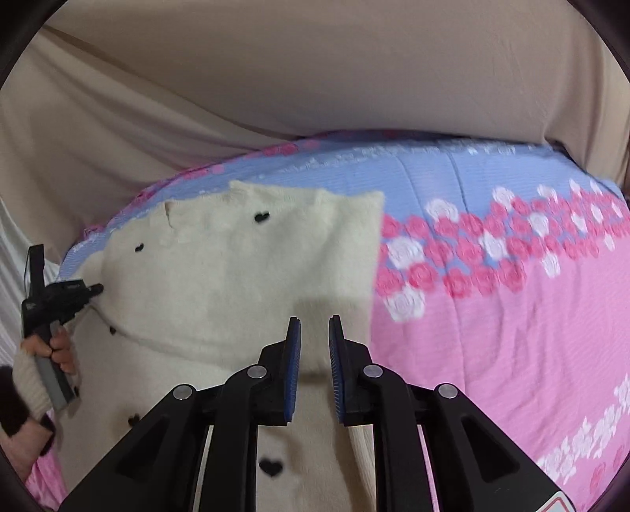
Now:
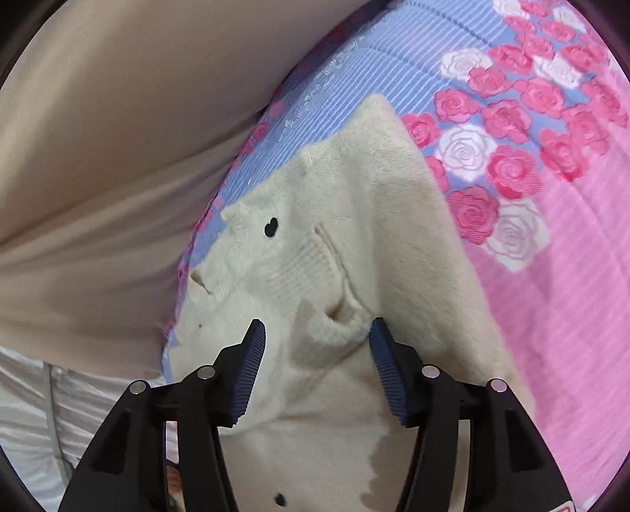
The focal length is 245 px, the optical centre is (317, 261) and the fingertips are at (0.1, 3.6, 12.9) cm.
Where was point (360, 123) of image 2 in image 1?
[361, 200]
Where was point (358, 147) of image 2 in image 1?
[352, 213]
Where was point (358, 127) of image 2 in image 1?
[359, 202]
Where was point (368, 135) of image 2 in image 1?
[362, 210]
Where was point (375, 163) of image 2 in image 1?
[356, 227]
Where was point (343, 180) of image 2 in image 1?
[331, 224]
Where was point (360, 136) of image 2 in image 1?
[357, 208]
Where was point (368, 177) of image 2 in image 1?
[346, 232]
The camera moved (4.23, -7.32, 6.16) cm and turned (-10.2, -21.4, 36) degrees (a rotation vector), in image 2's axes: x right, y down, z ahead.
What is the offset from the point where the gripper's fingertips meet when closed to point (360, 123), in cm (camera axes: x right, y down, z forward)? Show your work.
In image 1: (361, 200)
Lens distortion: too large to triangulate
Depth ≈ 12.9 cm
Right of the camera ≈ 2.6 cm
Down from the camera ≈ -8.3 cm
Offset = (right, down, depth) - fingertips = (2.6, -8.3, 12.9) - (0.1, 3.6, 12.9) = (2.5, -11.9, 0.0) cm
Between the fingers? no
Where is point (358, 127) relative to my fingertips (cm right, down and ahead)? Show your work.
In image 1: (359, 202)
Lens distortion: too large to triangulate
Depth ≈ 13.0 cm
Right of the camera ≈ 2.5 cm
Down from the camera ≈ -8.0 cm
Offset = (right, down, depth) - fingertips = (2.5, -8.0, 13.0) - (0.1, 3.6, 12.9) = (2.4, -11.6, 0.1) cm
Between the fingers? no
